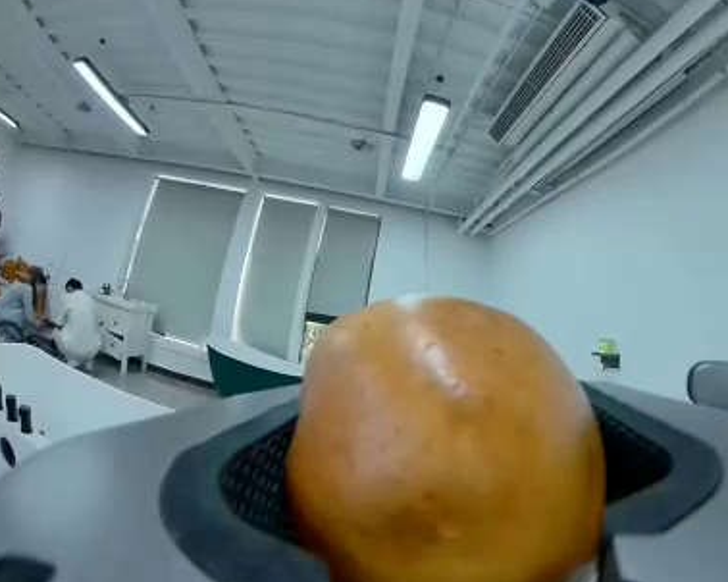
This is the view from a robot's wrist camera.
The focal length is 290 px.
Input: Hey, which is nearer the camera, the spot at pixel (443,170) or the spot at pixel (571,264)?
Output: The spot at pixel (571,264), I think.
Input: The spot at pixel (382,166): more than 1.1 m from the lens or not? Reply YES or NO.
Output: YES.
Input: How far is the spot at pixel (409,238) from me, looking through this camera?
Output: Close to 3.77 m.
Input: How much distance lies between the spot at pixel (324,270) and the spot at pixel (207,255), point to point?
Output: Best guess: 1.55 m.
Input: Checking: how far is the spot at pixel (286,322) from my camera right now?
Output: Around 3.74 m.
